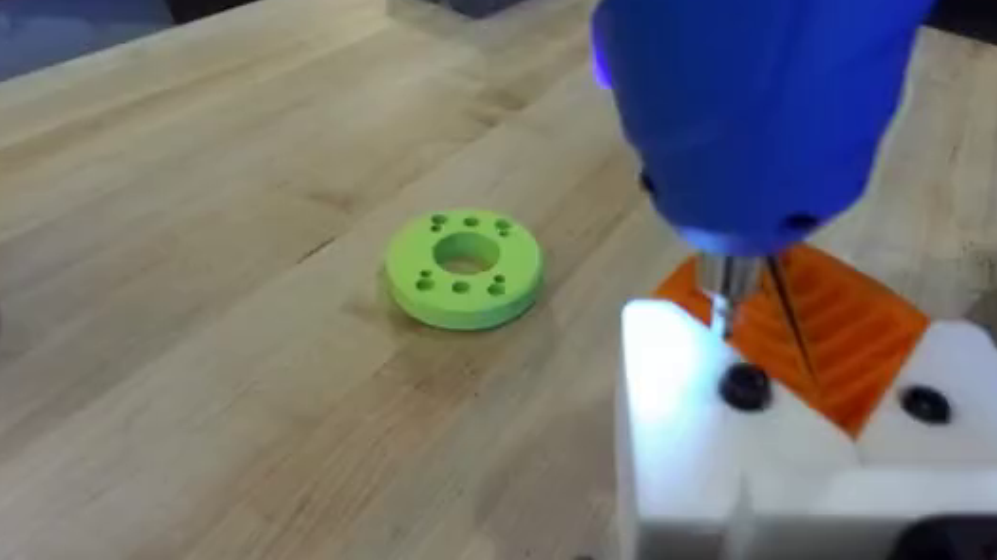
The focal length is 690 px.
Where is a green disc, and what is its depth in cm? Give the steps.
Pixel: (464, 255)
Edge pixels: (384, 269), (542, 269)
Apparent size = 542 - 384 = 158 px
True size ≈ 8.7 cm
Depth = focal length · true size / apparent size = 690 · 8.7 / 158 = 38.0 cm
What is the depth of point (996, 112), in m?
0.692
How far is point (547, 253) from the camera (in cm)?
43.9
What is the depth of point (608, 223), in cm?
47.2
